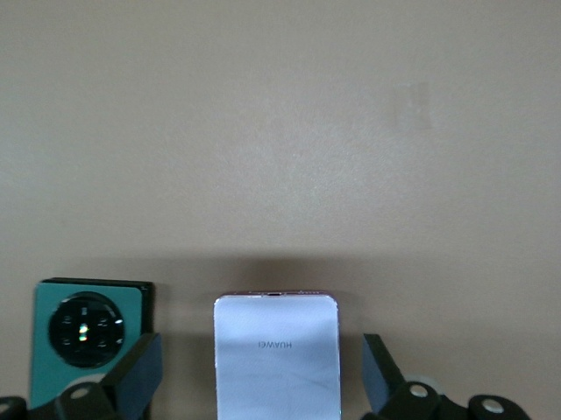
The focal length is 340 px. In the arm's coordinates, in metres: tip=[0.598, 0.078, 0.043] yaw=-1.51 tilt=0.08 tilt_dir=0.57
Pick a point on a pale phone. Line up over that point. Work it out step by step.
Pale phone: at (278, 354)
Spot straight below the gripper: (265, 327)
Offset right in the picture ≈ 0.006 m
Offset up in the picture ≈ -0.015 m
Picture right, in the arm's axes = (cos(yaw), sin(yaw)) = (cos(-1.51), sin(-1.51)) = (0.061, -0.998)
Picture up, in the arm's axes = (-sin(yaw), cos(yaw)) = (0.998, 0.061)
Move = offset right × picture right + offset up × picture up = 0.006 × (0.061, -0.998) + (-0.015) × (0.998, 0.061) = (-0.015, -0.007) m
Goal = tip + move = (0.598, 0.078) + (-0.015, -0.007) = (0.583, 0.071) m
Distance to move = √((-0.015)² + (-0.007)²) = 0.017 m
Lined up before moving (within 0.02 m)? 0.017 < 0.02, so yes
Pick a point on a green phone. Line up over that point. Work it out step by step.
Green phone: at (83, 338)
Spot straight below the gripper: (265, 327)
Offset right in the picture ≈ -0.113 m
Offset up in the picture ≈ -0.012 m
Picture right, in the arm's axes = (cos(yaw), sin(yaw)) = (cos(-1.51), sin(-1.51)) = (0.061, -0.998)
Picture up, in the arm's axes = (-sin(yaw), cos(yaw)) = (0.998, 0.061)
Move = offset right × picture right + offset up × picture up = -0.113 × (0.061, -0.998) + (-0.012) × (0.998, 0.061) = (-0.019, 0.112) m
Goal = tip + move = (0.598, 0.078) + (-0.019, 0.112) = (0.579, 0.190) m
Distance to move = √((-0.019)² + 0.112²) = 0.114 m
Lined up before moving (within 0.02 m)? 0.114 ≥ 0.02, so no
